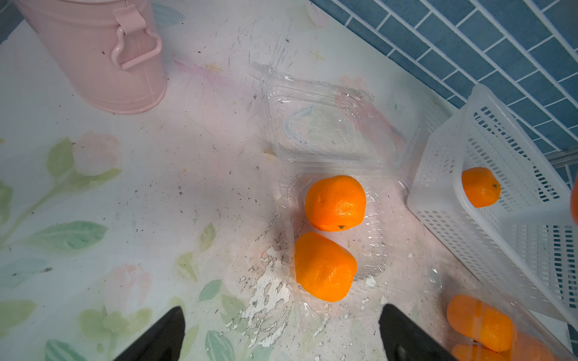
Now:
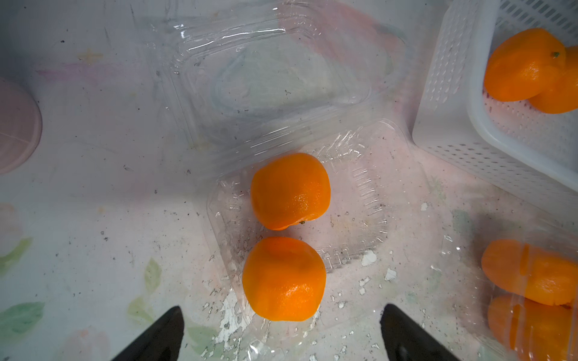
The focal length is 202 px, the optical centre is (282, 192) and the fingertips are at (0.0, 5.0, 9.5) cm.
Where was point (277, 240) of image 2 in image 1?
[320, 235]
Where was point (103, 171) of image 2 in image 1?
[196, 142]
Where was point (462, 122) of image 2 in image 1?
[447, 195]
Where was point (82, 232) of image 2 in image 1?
[163, 181]
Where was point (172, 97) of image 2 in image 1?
[261, 115]
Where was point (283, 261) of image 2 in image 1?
[333, 246]
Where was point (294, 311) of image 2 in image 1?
[331, 290]
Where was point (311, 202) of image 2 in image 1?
[354, 211]
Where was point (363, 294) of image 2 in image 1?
[363, 311]
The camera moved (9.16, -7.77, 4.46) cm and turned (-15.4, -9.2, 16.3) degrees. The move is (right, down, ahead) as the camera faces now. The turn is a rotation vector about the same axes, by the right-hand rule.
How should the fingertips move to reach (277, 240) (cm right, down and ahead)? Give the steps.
Match in image 1: (320, 235)
Lens distortion: small
Without the rotation = (320, 235) rotated by (15.4, 9.2, -16.3) degrees = (357, 164)
Shift in x = 357 − 277 = 80 px
Pixels from centre = 357 − 282 = 75 px
Depth = (focal length × move right − pixels from centre × move ahead) / shift = (202 × 9.16 − 75 × 4.46) / 80 = (1850.32 − 334.5) / 80 = 1515.82 / 80 = 18.9 cm
Right of the camera ≈ -0.5 cm
Down from the camera ≈ 4.2 cm
From the fingertips = (right, down, depth) − fingertips = (-0.5, 4.2, 18.9) − (0.0, 5.0, 9.5) = (-0.5, -0.8, 9.4) cm
Between the fingers? no
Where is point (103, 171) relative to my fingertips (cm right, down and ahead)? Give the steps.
Match in image 1: (196, 142)
Lens distortion: small
Without the rotation = (196, 142) rotated by (15.4, 9.2, -16.3) degrees = (208, 108)
Shift in x = 208 − 103 = 105 px
Pixels from centre = 208 − 282 = -74 px
Depth = (focal length × move right − pixels from centre × move ahead) / shift = (202 × 9.16 − (-74) × 4.46) / 105 = (1850.32 − (-330.04)) / 105 = 2180.36 / 105 = 20.8 cm
Right of the camera = (x − centre x) × depth / focal length = (103 − 282) × 20.8 / 202 = -18.4 cm
Down from the camera = (y − centre y) × depth / focal length = (171 − 192) × 20.8 / 202 = -2.2 cm
From the fingertips = (right, down, depth) − fingertips = (-18.4, -2.2, 20.8) − (0.0, 5.0, 9.5) = (-18.4, -7.2, 11.3) cm
Between the fingers? no
